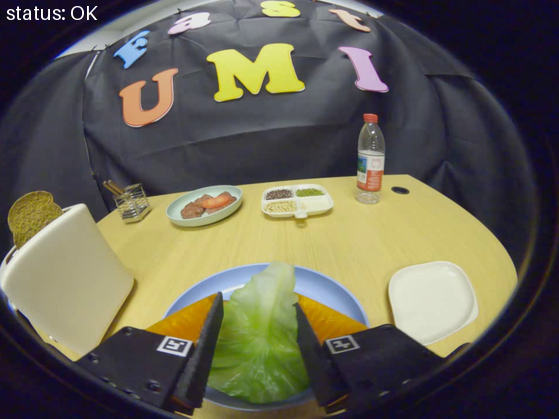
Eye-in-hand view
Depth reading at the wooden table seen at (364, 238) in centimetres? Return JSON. {"estimate_cm": 30.4}
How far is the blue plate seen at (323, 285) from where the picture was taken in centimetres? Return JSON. {"estimate_cm": 19.5}
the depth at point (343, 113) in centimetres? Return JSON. {"estimate_cm": 62.4}
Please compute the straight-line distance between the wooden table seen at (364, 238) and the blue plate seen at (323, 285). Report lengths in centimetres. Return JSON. {"estimate_cm": 15.4}
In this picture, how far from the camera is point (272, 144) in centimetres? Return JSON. {"estimate_cm": 67.4}
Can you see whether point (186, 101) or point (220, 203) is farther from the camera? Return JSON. {"estimate": "point (186, 101)"}
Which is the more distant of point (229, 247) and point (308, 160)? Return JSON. {"estimate": "point (308, 160)"}
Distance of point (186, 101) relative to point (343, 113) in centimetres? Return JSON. {"estimate_cm": 63.3}
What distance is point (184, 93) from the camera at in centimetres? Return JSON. {"estimate_cm": 54.3}
